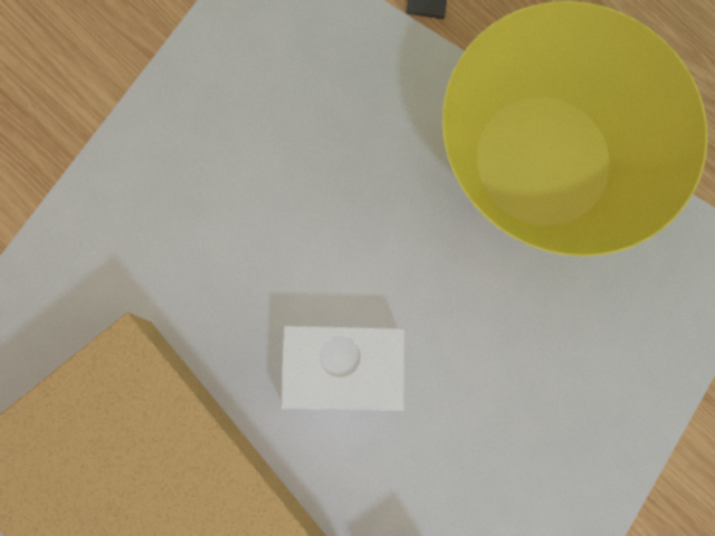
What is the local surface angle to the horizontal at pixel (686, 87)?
71 deg
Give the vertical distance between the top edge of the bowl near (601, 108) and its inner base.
59 mm
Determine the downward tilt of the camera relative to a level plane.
80 deg
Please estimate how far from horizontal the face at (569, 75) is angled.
61 deg
